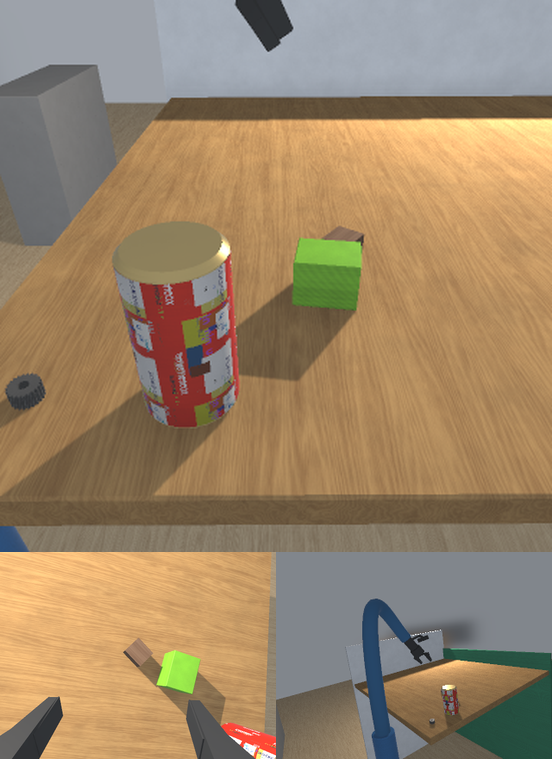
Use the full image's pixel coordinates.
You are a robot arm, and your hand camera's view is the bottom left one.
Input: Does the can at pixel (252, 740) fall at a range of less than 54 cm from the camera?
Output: yes
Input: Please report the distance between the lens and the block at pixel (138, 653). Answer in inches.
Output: It's about 11.8 in away.
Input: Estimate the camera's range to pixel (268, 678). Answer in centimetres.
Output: 142.6 cm or so.
